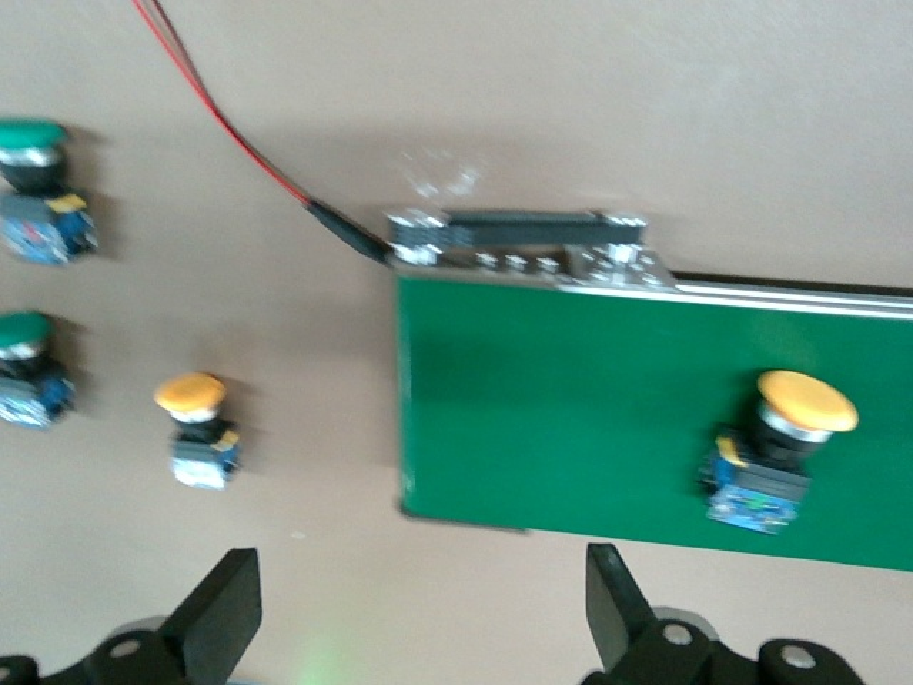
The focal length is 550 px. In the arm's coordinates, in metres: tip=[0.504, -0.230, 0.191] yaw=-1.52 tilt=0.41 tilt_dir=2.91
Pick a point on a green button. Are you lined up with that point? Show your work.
Green button: at (33, 129)
Going straight down, the gripper lands at: (469, 354)
Gap right in the image ≈ -0.247 m
Gap up in the image ≈ 0.104 m
Image right, in the arm's axes = (cos(yaw), sin(yaw)) = (cos(-1.52), sin(-1.52)) = (0.051, -0.999)
Image up, in the arm's axes = (-sin(yaw), cos(yaw)) = (0.999, 0.051)
Move = gap right × image right + gap up × image up = -0.247 × (0.051, -0.999) + 0.104 × (0.999, 0.051) = (0.091, 0.252) m
New position = tip + move = (0.504, -0.230) + (0.091, 0.252) = (0.595, 0.022) m
Distance to move = √(0.091² + 0.252²) = 0.268 m
Lined up (within 0.02 m)? 0.268 ≥ 0.02, so no
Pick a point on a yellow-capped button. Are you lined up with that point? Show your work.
Yellow-capped button: at (801, 398)
Going straight down, the gripper lands at: (469, 354)
Gap right in the image ≈ 0.154 m
Gap up in the image ≈ -0.007 m
Image right, in the arm's axes = (cos(yaw), sin(yaw)) = (cos(-1.52), sin(-1.52)) = (0.051, -0.999)
Image up, in the arm's axes = (-sin(yaw), cos(yaw)) = (0.999, 0.051)
Move = gap right × image right + gap up × image up = 0.154 × (0.051, -0.999) + (-0.007) × (0.999, 0.051) = (0.001, -0.154) m
New position = tip + move = (0.504, -0.230) + (0.001, -0.154) = (0.505, -0.384) m
Distance to move = √(0.001² + (-0.154)²) = 0.154 m
Lined up (within 0.02 m)? 0.154 ≥ 0.02, so no
